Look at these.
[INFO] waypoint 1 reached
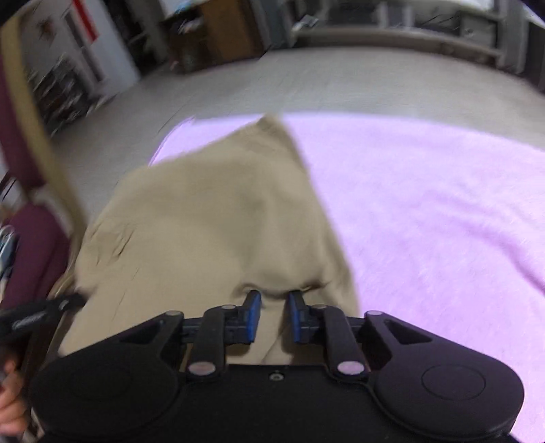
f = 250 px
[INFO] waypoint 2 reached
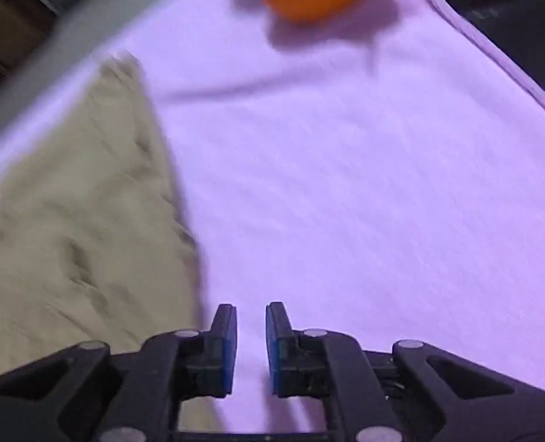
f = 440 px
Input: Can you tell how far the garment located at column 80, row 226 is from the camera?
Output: 1.1 ft
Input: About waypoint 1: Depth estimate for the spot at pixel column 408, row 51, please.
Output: 4.4 ft
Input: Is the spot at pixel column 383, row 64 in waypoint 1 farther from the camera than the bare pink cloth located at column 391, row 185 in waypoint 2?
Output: yes
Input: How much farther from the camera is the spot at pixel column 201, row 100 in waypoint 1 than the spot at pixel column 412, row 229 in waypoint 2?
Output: 4.1 ft
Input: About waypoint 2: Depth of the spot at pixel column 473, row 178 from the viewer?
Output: 0.7 ft
